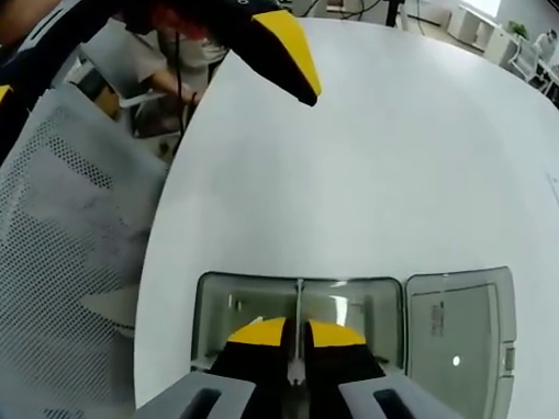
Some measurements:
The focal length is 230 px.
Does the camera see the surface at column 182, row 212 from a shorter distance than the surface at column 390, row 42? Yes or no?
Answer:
Yes.
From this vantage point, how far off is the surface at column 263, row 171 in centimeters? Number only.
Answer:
21.2
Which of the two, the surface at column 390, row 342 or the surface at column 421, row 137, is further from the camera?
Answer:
surface at column 421, row 137
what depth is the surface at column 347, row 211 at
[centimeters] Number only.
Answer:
18.6
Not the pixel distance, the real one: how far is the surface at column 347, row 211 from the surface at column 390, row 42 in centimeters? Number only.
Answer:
44.4
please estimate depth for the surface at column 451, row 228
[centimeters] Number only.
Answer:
16.8
